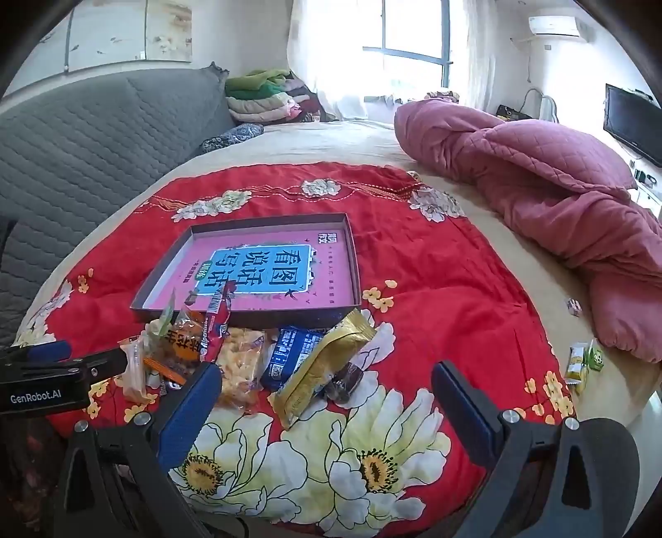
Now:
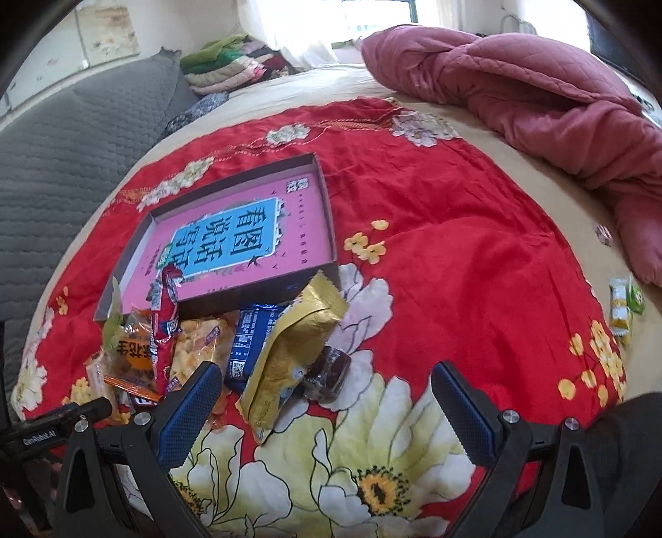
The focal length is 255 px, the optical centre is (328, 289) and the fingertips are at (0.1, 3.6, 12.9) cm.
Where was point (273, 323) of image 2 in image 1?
[310, 340]
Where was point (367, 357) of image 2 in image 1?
[373, 375]
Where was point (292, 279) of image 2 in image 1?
[321, 313]
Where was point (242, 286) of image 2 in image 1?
[280, 310]
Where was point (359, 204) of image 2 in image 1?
[377, 264]
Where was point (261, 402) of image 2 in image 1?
[299, 393]
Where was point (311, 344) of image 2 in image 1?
[344, 356]
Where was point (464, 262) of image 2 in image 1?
[451, 320]
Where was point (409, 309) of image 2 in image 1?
[407, 347]
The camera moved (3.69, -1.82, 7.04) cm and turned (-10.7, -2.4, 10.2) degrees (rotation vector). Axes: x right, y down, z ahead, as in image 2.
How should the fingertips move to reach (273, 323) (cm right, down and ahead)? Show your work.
Match in image 1: (310, 340)
Lens distortion: small
Corrected for the turn = (310, 340) rotated by (10.7, 2.4, -10.2) degrees = (326, 293)
Disparity in x = 326 - 273 = 53 px
Pixels from centre = 326 - 328 = -2 px
Depth = (focal length × move right - pixels from centre × move ahead) / disparity = (255 × 3.69 - (-2) × 7.04) / 53 = (940.95 - (-14.08)) / 53 = 955.03 / 53 = 18.0 cm
Right of the camera = (x - centre x) × depth / focal length = (273 - 328) × 18.0 / 255 = -3.9 cm
Down from the camera = (y - centre y) × depth / focal length = (323 - 289) × 18.0 / 255 = 2.4 cm
From the fingertips = (right, down, depth) - fingertips = (-3.9, 2.4, 18.0) - (0.1, 3.6, 12.9) = (-4.0, -1.2, 5.1) cm
Would the fingertips close on that exact spot? no
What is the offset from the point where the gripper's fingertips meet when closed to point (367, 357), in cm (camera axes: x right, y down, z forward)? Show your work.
Match in image 1: (373, 375)
Lens distortion: small
Corrected for the turn = (373, 375) rotated by (10.7, 2.4, -10.2) degrees = (392, 316)
Disparity in y = 316 - 357 = -41 px
Pixels from centre = 316 - 289 = 27 px
Depth = (focal length × move down - pixels from centre × move ahead) / disparity = (255 × (-1.82) - 27 × 7.04) / (-41) = (-464.1 - 190.08) / (-41) = -654.18 / (-41) = 16.0 cm
Right of the camera = (x - centre x) × depth / focal length = (367 - 328) × 16.0 / 255 = 2.4 cm
Down from the camera = (y - centre y) × depth / focal length = (357 - 289) × 16.0 / 255 = 4.3 cm
From the fingertips = (right, down, depth) - fingertips = (2.4, 4.3, 16.0) - (0.1, 3.6, 12.9) = (2.3, 0.7, 3.1) cm
Would the fingertips close on that exact spot? no
